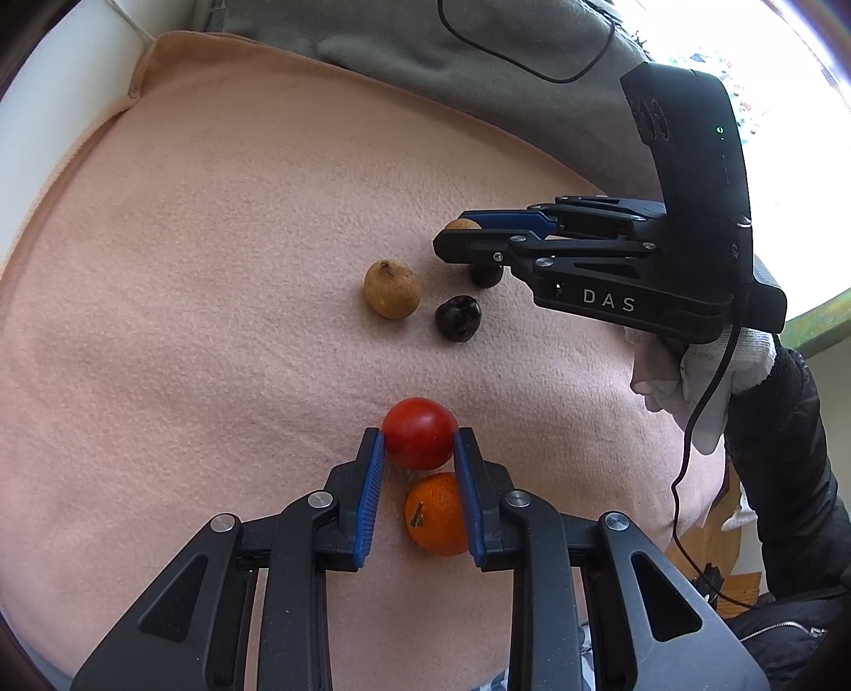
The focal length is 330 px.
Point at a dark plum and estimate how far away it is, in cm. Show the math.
Location: (459, 318)
Edges: (438, 332), (480, 307)
Apparent size = √((480 − 438)² + (332 − 307)²) = 49 px
Actual size ≈ 2.5 cm
Depth = focal length × actual size ÷ apparent size = 330 × 2.5 ÷ 49 = 16.8 cm
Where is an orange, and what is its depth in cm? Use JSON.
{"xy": [436, 514], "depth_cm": 11.1}
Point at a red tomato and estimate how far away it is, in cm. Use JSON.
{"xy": [419, 434], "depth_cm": 11.6}
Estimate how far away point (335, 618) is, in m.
0.100
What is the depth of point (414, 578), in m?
0.121
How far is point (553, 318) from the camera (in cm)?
22.2
